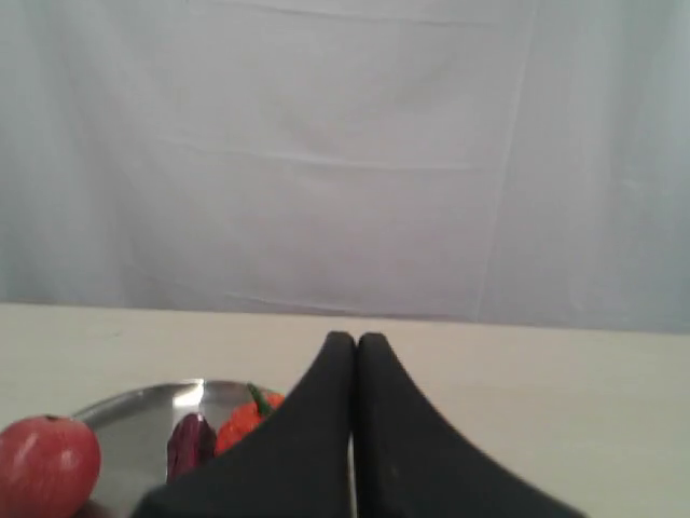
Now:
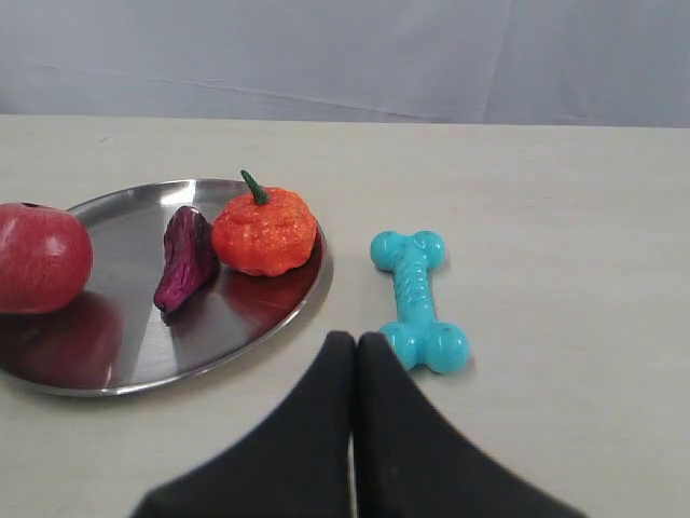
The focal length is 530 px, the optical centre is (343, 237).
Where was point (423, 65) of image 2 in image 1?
[419, 268]
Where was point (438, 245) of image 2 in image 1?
hidden
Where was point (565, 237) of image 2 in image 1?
[555, 456]
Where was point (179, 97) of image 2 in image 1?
[196, 290]
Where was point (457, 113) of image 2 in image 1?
[452, 311]
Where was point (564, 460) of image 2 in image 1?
out of view
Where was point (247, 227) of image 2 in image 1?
hidden
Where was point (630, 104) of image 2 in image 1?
[613, 309]
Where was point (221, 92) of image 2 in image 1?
[235, 286]
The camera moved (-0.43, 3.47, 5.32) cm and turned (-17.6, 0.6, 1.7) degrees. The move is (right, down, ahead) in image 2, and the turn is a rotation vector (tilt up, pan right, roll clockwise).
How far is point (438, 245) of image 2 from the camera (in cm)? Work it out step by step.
In image 1: hidden, so can't triangulate
Depth by eye ~ 42.2 cm
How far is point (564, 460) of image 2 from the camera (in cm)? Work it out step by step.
In image 1: out of view, so can't triangulate
Depth by eye ~ 28.9 cm
